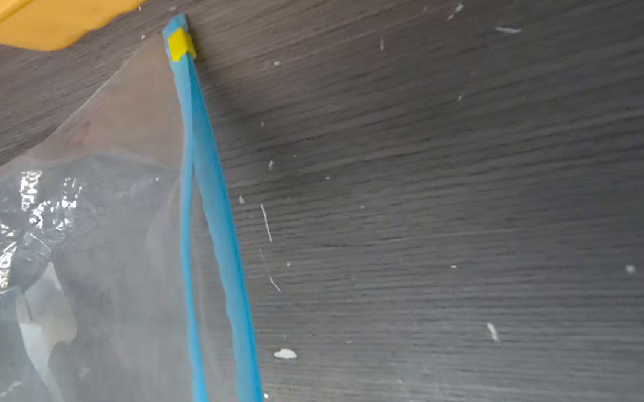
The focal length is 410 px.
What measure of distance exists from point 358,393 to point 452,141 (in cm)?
10.0

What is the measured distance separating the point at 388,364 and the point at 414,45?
11.4 cm

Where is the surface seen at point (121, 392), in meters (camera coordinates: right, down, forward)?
(-0.115, 0.104, 0.214)

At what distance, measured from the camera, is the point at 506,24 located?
0.153 metres

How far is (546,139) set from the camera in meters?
0.153

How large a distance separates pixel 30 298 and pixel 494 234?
26.2 centimetres

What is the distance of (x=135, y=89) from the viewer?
194 millimetres

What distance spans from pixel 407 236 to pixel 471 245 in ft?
0.069

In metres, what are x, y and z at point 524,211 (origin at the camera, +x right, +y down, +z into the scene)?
(0.064, 0.003, 0.156)

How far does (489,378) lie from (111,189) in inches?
7.47

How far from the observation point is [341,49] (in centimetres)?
16.7

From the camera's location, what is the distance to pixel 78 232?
0.214 metres

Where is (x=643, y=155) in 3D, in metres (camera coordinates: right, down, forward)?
(0.091, -0.013, 0.147)

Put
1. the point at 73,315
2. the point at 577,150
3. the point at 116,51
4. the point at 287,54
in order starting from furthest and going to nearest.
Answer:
the point at 73,315 → the point at 116,51 → the point at 287,54 → the point at 577,150

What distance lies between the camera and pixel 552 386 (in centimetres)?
15.8

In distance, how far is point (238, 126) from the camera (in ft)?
0.595

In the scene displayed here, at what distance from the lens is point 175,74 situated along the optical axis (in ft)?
0.611

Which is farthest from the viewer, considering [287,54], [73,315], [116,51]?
[73,315]

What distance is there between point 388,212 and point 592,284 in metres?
0.064

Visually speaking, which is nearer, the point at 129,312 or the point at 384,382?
the point at 384,382

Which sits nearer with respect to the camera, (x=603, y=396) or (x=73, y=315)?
(x=603, y=396)

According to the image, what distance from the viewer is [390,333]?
0.171 m
